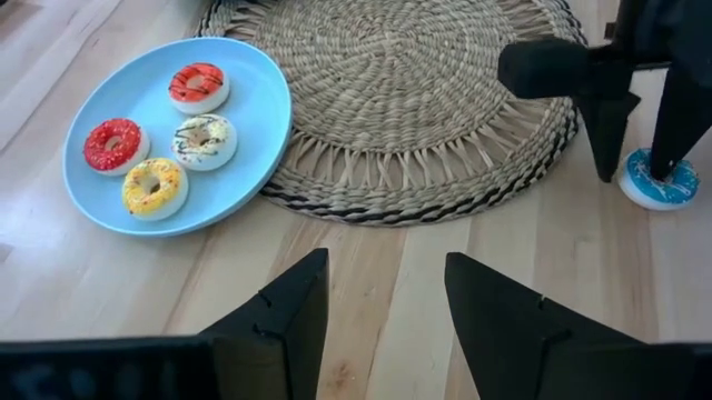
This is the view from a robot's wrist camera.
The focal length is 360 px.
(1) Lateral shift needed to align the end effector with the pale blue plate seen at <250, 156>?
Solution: Approximately 96 millimeters to the left.
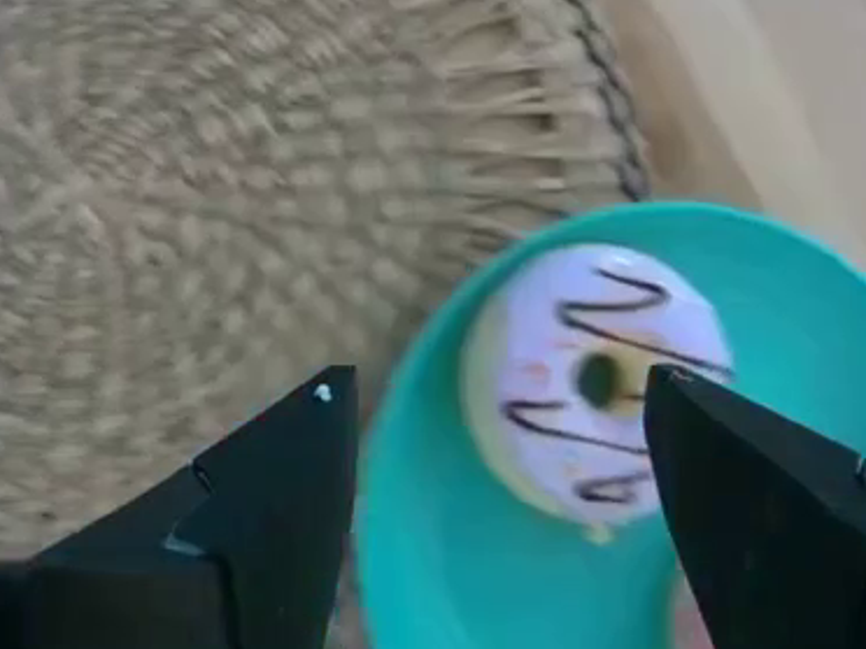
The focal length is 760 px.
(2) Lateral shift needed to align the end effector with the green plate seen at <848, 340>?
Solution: Approximately 121 millimeters to the right.
